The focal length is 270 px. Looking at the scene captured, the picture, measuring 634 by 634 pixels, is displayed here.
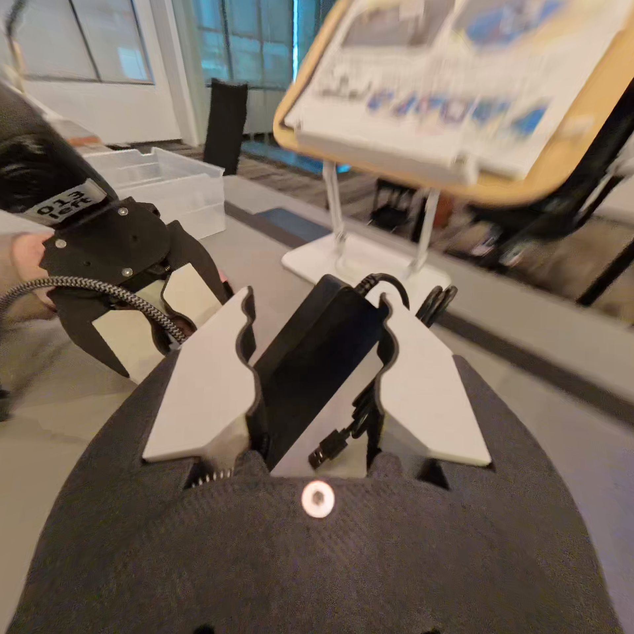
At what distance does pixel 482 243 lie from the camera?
2.296 m

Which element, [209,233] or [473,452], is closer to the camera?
[473,452]

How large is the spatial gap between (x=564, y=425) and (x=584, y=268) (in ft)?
9.119

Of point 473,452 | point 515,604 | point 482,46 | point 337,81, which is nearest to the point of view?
point 515,604

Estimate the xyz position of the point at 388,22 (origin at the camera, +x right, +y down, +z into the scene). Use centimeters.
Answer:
(8.3, -34.0, 30.7)

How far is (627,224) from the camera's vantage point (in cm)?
298.4

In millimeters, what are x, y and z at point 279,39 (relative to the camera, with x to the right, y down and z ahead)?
(-683, -5011, 4808)

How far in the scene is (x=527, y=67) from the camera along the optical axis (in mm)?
231

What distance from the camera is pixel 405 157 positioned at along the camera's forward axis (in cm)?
25.0

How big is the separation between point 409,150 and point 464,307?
0.215 meters

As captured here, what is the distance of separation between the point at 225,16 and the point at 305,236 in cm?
591.9

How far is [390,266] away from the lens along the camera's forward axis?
41.6cm

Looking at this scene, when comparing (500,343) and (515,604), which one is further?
(500,343)

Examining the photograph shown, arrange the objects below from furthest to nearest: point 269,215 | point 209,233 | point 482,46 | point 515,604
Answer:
point 269,215
point 209,233
point 482,46
point 515,604

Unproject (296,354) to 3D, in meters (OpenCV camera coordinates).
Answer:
(-0.010, 0.018, 0.128)

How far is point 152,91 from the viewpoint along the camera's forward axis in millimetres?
4031

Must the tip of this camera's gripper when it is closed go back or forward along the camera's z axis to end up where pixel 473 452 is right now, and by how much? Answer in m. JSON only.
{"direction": "back", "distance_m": 0.091}

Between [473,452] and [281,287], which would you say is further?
[281,287]

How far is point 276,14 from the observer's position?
4583mm

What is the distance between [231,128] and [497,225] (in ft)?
4.518

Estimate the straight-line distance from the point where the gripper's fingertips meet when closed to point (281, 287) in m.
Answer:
0.229

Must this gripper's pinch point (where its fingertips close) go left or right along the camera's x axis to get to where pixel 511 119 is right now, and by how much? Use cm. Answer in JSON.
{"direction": "right", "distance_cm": 16.6}

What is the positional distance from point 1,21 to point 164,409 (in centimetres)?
538.7

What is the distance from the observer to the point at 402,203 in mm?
3000

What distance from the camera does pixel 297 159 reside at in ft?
13.182

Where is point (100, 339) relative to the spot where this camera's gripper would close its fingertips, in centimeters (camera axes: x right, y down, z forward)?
(-13.0, 2.8, 0.6)

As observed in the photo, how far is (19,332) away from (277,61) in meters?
6.692
